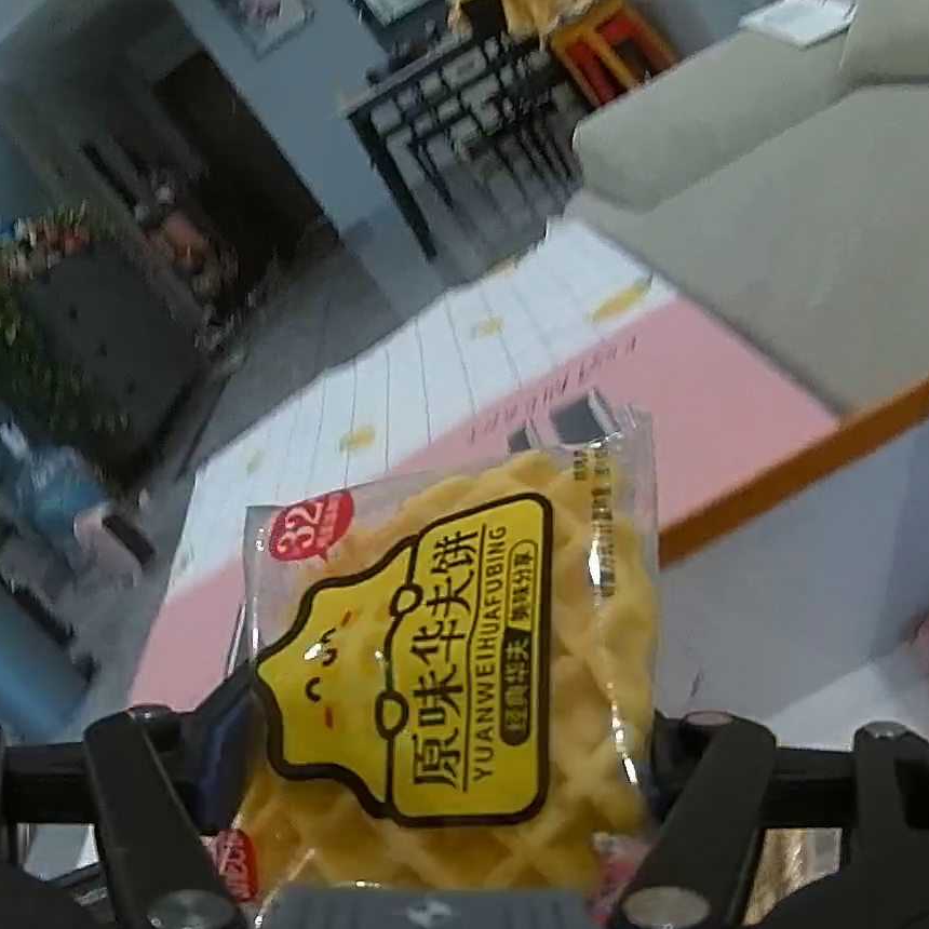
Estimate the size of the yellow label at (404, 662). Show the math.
Actual span ~ 4.0 cm
Edges: (404, 541), (404, 822)
Span in pixels = 822 - 541 = 281 px
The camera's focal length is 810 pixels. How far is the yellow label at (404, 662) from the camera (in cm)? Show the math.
Depth = focal length * actual span / span in pixels = 810 * 4.0 / 281 = 11.5 cm
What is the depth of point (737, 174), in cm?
82.3
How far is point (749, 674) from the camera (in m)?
0.290
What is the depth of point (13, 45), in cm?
374.5
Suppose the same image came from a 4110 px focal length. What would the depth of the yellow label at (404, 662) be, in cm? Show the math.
Depth = focal length * actual span / span in pixels = 4110 * 4.0 / 281 = 58.5 cm
